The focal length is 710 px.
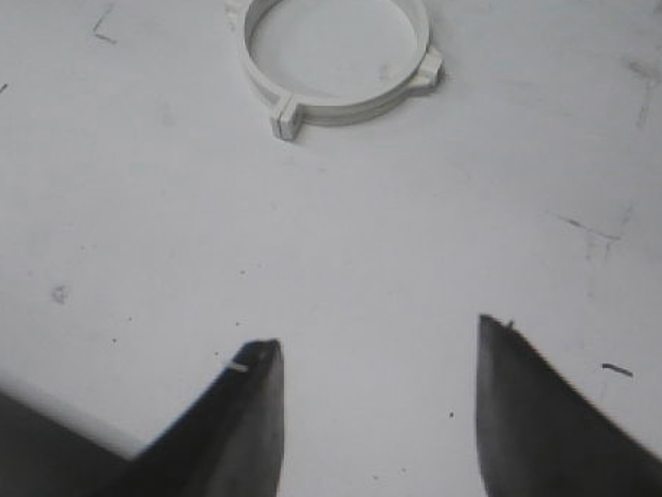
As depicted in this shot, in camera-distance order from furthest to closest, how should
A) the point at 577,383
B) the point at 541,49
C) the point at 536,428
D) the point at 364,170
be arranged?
the point at 541,49
the point at 364,170
the point at 577,383
the point at 536,428

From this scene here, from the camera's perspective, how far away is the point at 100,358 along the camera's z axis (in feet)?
1.234

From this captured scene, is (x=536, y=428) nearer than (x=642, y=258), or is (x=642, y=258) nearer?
(x=536, y=428)

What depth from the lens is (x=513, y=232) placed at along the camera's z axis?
1.290 feet

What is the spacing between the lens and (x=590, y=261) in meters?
0.384

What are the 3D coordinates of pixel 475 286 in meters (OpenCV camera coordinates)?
(0.078, 0.020, 0.381)

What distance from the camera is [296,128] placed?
16.63 inches

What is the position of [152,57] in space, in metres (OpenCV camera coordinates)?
(-0.113, -0.122, 0.453)

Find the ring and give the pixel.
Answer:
(332,39)

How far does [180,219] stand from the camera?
406 millimetres

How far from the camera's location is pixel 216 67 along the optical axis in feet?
1.470

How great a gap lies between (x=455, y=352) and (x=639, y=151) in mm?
167

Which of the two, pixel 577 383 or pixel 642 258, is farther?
pixel 642 258

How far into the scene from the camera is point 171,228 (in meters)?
0.404

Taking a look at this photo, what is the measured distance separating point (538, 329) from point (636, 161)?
12.3cm

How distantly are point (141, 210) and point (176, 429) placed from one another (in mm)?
336

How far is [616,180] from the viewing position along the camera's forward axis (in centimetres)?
40.3

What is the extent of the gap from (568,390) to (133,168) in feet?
1.198
